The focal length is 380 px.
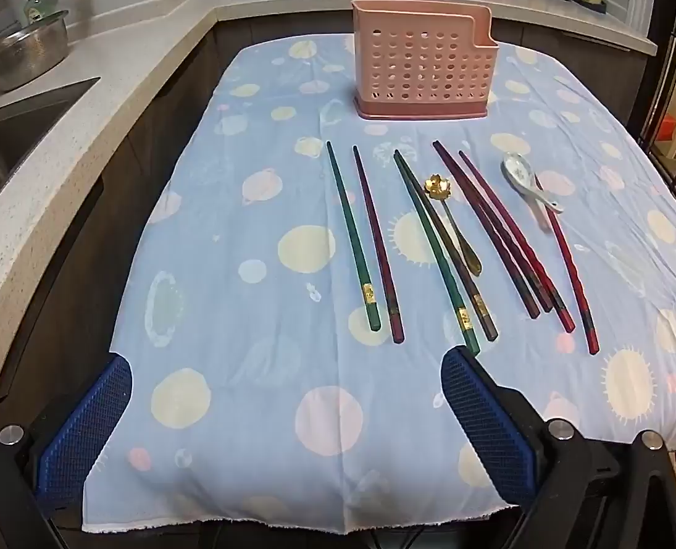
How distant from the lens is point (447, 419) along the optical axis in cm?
24.0

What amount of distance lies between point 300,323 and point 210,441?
0.110 meters

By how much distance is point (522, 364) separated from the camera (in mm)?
262

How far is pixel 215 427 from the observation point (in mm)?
236

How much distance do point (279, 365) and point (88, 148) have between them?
1.056 ft

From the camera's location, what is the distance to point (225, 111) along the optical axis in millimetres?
473

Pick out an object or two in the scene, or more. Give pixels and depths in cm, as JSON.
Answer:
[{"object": "pink holder", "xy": [421, 65], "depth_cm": 40.0}, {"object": "table", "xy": [221, 334], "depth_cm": 27.9}]

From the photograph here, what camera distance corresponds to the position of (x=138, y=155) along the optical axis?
0.488m

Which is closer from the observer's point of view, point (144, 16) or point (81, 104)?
point (81, 104)

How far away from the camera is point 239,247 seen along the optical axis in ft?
1.083

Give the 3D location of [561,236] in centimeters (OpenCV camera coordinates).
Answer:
(22.6, -3.2, 33.3)

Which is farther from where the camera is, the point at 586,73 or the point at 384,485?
the point at 586,73

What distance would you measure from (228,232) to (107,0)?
2.782 ft

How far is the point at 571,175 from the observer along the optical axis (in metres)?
0.391

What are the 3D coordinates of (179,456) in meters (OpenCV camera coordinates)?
(-0.103, 0.127, 0.223)

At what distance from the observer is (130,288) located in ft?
1.003

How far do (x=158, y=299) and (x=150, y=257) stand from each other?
52mm

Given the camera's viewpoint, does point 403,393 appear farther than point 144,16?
No
